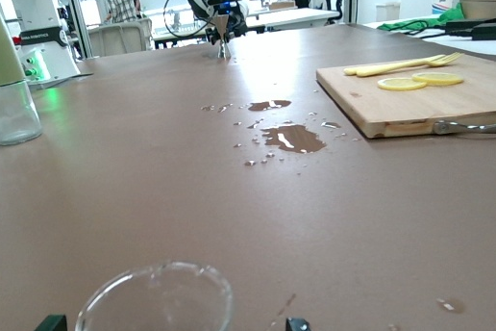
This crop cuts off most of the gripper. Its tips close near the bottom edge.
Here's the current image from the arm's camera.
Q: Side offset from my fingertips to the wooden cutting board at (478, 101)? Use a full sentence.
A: The sideways correction needed to align the end effector with the wooden cutting board at (478, 101) is 29.8 cm to the right.
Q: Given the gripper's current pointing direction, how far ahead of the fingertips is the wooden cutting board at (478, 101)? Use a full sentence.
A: Along the tool axis, the wooden cutting board at (478, 101) sits beyond the tool tip by 23.2 cm.
